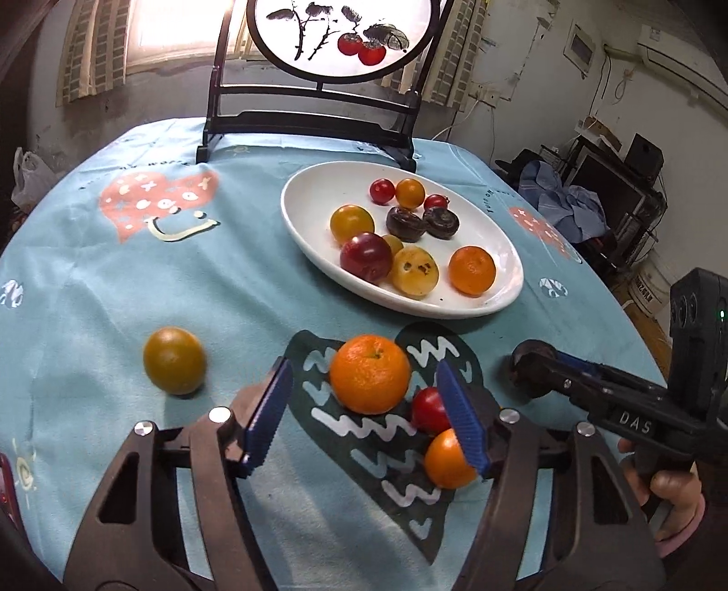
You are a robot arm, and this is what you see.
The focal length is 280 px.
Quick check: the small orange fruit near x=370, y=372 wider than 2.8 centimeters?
yep
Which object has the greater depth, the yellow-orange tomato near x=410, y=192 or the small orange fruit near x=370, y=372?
Given the yellow-orange tomato near x=410, y=192 and the small orange fruit near x=370, y=372, the farther one from the lens is the yellow-orange tomato.
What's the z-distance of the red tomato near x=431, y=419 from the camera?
Measured from the camera, the red tomato near x=431, y=419 is 14.3 centimeters away.
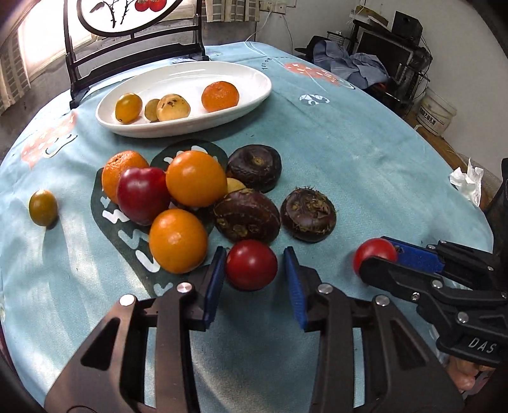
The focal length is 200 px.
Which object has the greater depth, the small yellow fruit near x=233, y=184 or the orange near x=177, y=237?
Given the small yellow fruit near x=233, y=184 and the orange near x=177, y=237, the farther one from the lens is the small yellow fruit.
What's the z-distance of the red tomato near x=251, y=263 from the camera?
Measured from the camera, the red tomato near x=251, y=263 is 10.2 centimeters away.
